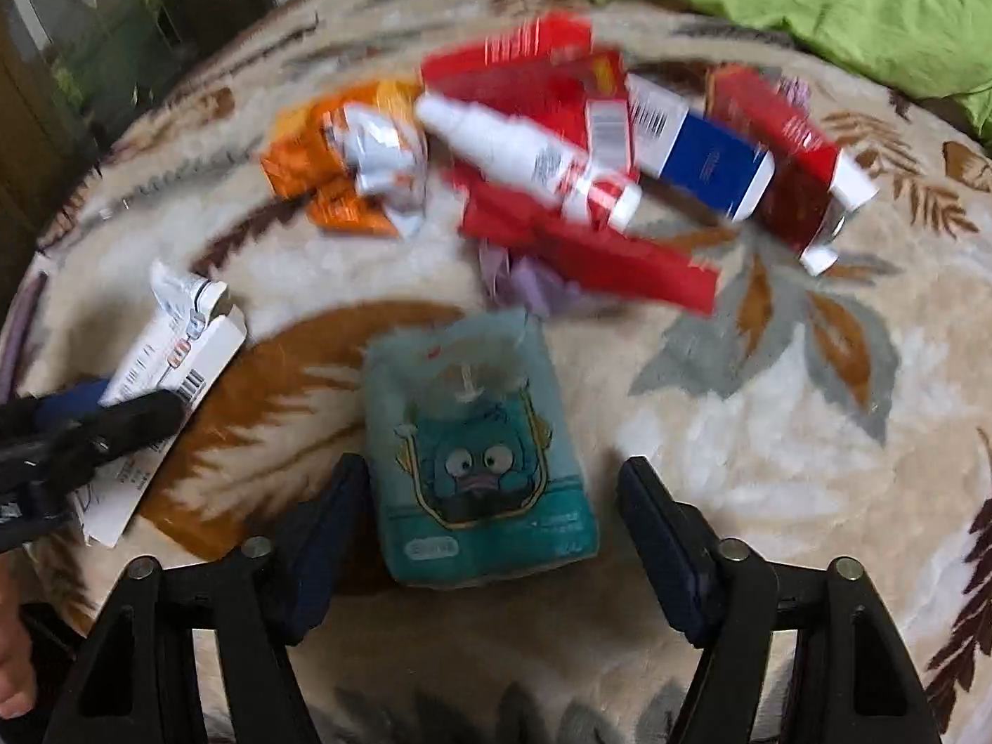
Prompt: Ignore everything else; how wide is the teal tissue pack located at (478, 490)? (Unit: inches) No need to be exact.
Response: Around 2in, I'd say.

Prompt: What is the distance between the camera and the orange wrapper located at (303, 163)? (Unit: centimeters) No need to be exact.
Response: About 16cm.

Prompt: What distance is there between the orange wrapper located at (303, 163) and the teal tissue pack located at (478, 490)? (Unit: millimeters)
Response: About 151mm apart.

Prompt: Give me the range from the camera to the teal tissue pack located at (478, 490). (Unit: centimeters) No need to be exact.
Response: 11cm or so.

